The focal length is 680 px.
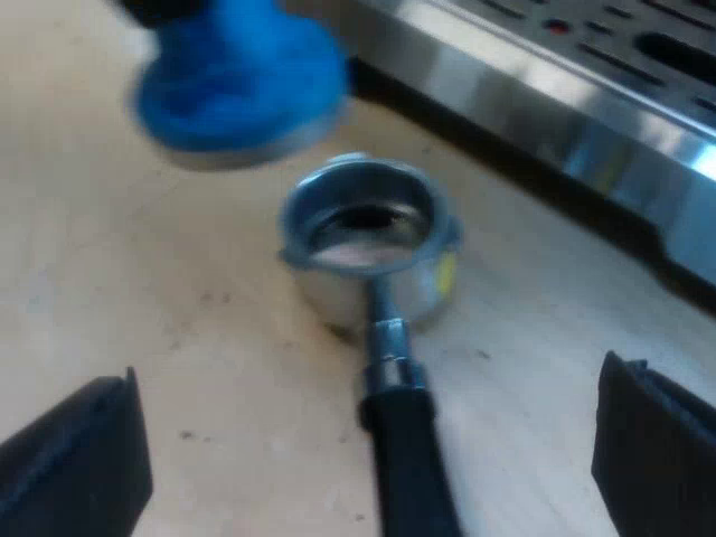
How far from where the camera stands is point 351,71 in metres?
0.334

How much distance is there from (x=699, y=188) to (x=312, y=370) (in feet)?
0.477

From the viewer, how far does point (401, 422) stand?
0.655 ft

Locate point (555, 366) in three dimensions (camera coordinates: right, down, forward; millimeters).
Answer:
(66, 30, 241)

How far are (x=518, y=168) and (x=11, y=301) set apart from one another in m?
0.212

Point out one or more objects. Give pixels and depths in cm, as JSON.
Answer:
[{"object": "holder", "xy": [369, 242], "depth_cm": 25.5}, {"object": "tamper", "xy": [239, 78], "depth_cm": 14.0}, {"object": "machine", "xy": [581, 101], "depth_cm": 25.2}, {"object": "table", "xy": [167, 314], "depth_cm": 25.2}]

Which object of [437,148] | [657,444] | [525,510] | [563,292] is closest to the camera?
[657,444]

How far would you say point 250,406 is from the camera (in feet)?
0.753

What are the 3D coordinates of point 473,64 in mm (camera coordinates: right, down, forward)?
(42, -86, 274)

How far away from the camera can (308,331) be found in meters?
0.248

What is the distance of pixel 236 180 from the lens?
0.297 metres

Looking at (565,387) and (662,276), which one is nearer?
(565,387)

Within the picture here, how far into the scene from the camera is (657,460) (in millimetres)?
88

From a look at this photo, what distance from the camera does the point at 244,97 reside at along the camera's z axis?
14.2cm

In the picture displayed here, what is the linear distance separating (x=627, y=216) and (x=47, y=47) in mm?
299

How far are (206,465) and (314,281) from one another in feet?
0.221

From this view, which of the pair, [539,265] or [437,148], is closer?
[539,265]

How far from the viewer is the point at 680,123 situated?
237 mm
